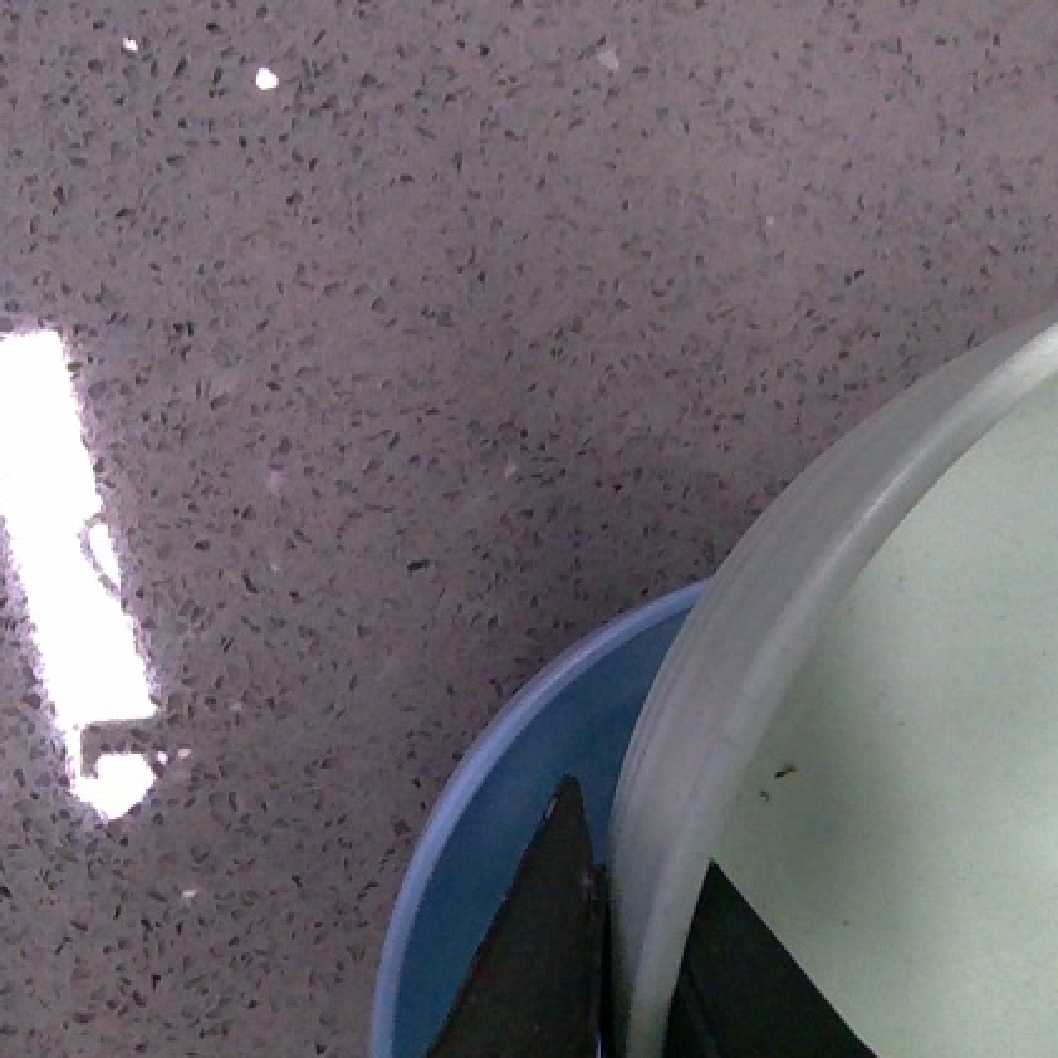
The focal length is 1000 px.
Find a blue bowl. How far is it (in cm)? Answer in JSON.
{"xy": [556, 707], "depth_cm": 13.6}
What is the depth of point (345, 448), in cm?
18.0
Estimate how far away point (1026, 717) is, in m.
0.131
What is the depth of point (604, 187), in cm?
19.0
